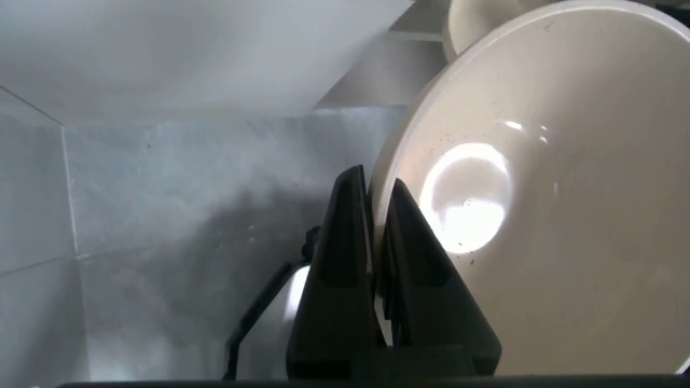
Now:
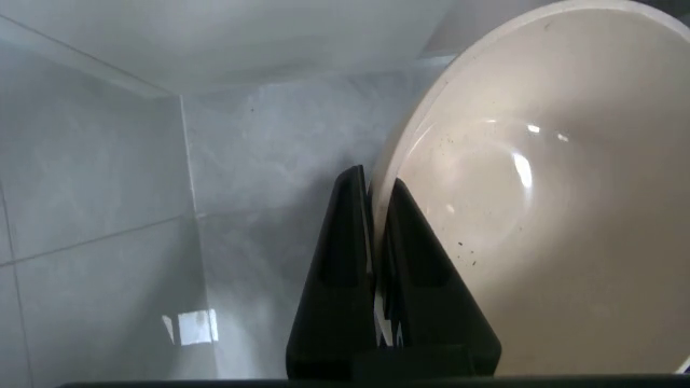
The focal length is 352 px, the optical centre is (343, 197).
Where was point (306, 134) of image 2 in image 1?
[206, 170]
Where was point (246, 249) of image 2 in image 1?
[139, 289]
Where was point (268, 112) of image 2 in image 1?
[167, 148]
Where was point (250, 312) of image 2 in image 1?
[142, 358]
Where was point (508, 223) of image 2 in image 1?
hidden
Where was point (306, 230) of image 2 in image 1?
[206, 263]
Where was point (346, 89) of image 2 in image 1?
[245, 131]
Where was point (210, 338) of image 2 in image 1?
out of view
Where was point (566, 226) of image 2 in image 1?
hidden
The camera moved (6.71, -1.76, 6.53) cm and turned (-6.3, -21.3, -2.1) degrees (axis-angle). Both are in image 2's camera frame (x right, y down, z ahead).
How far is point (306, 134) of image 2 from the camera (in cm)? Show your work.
In image 1: (206, 170)
Lens distortion: small
With the camera's turn undone = (206, 170) rotated by (6.3, 21.3, 2.1) degrees = (344, 131)
Shift in x = 344 - 306 = 38 px
Pixels from centre = 344 - 343 = 1 px
Depth = (focal length * move right - pixels from centre * move ahead) / shift = (352 * 6.71 - 1 * 6.53) / 38 = (2361.92 - 6.53) / 38 = 2355.39 / 38 = 62.0 cm
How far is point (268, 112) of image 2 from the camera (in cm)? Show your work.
In image 1: (167, 148)
Lens distortion: small
With the camera's turn undone = (167, 148) rotated by (6.3, 21.3, 2.1) degrees = (311, 111)
Shift in x = 311 - 268 = 43 px
Pixels from centre = 311 - 343 = -32 px
Depth = (focal length * move right - pixels from centre * move ahead) / shift = (352 * 6.71 - (-32) * 6.53) / 43 = (2361.92 - (-208.96)) / 43 = 2570.88 / 43 = 59.8 cm
